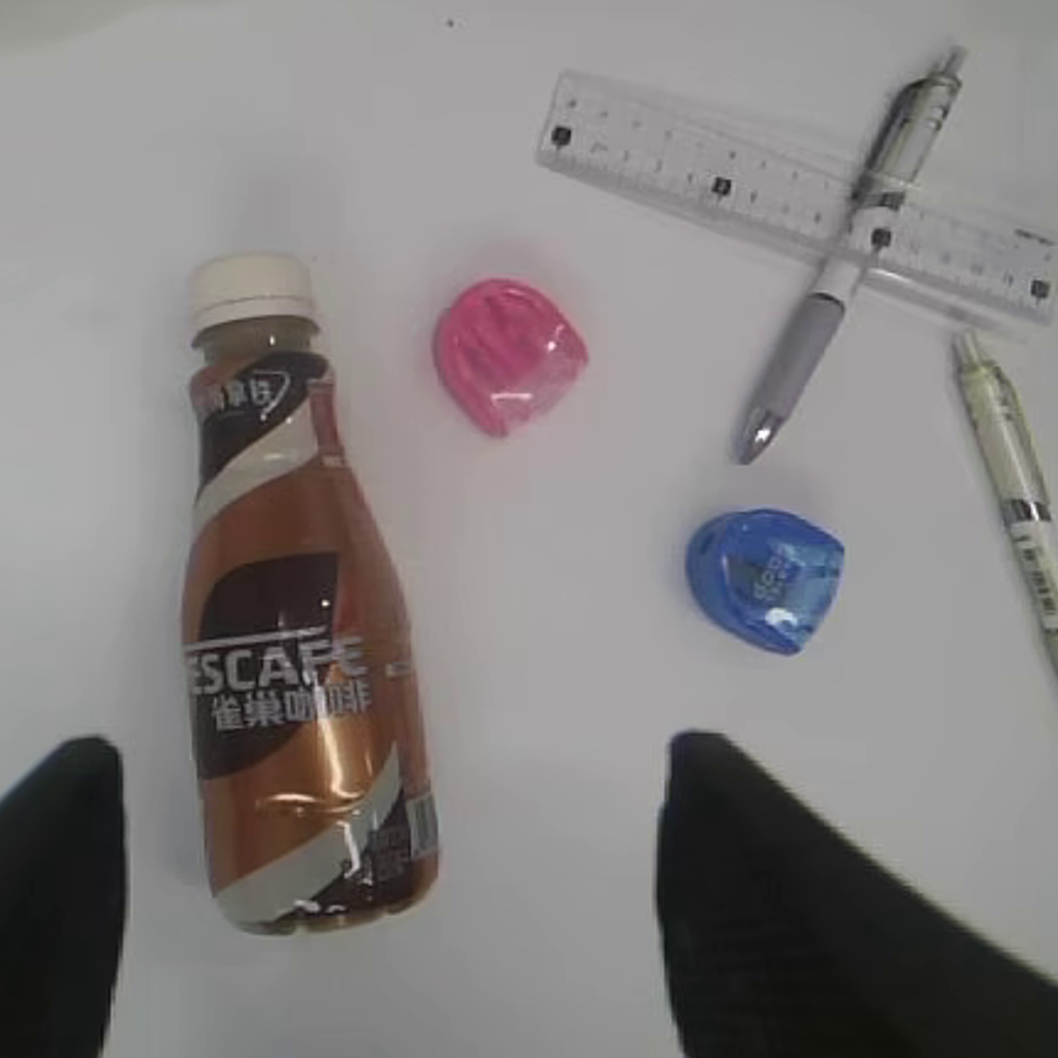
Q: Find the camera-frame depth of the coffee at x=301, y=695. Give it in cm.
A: 27.9 cm
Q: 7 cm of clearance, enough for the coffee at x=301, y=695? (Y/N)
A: Y
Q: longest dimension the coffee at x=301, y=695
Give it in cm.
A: 16.4 cm
